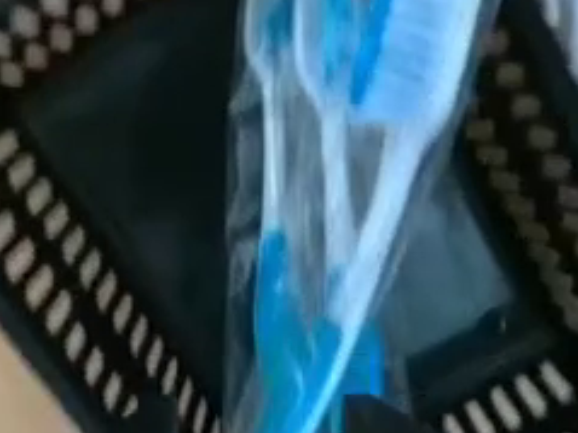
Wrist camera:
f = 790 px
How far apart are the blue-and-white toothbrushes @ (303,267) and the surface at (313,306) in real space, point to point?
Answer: approx 12 mm
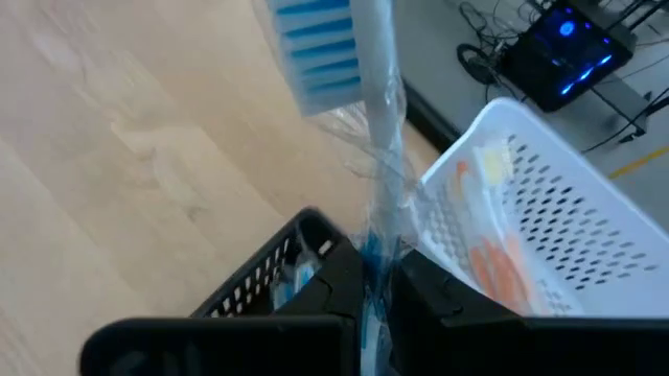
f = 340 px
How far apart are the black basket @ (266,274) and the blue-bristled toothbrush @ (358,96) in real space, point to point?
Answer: approx 110 mm
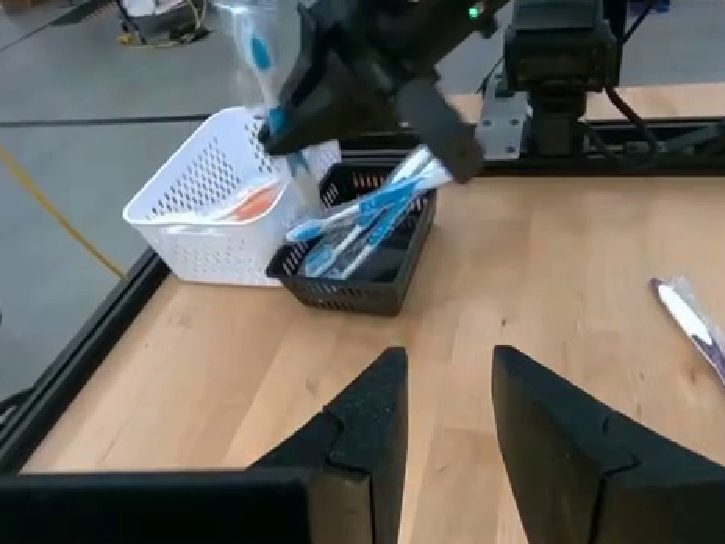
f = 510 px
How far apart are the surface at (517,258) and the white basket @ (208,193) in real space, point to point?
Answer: approx 326 mm
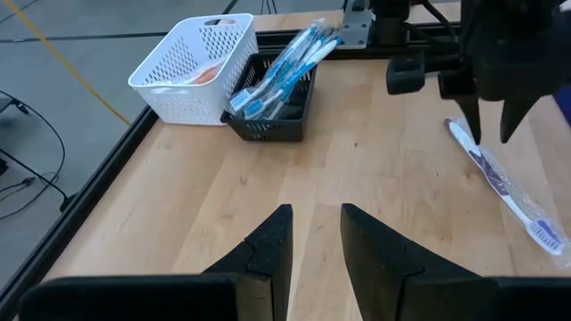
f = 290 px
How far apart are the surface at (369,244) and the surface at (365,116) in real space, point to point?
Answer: approx 345 mm
